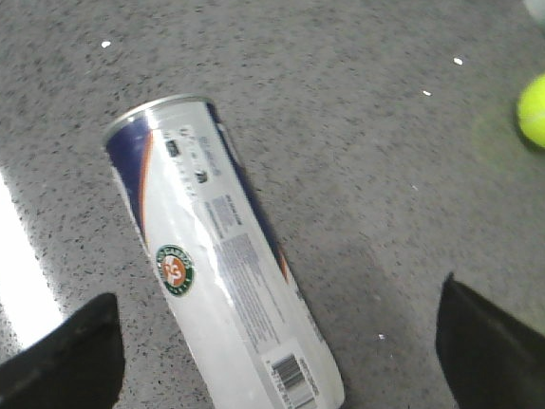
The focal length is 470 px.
> Does the spot at x=114, y=103 lie beyond 0.65 m of the camera?
a. Yes
b. No
b
> Looking at this photo, what's the depth of the spot at x=311, y=144?
a. 0.669 m
b. 0.202 m
c. 0.368 m
d. 1.217 m
c
> Tell me the distance between the spot at x=311, y=144 and the spot at x=17, y=186.
a. 0.211 m
b. 0.120 m
c. 0.069 m
a
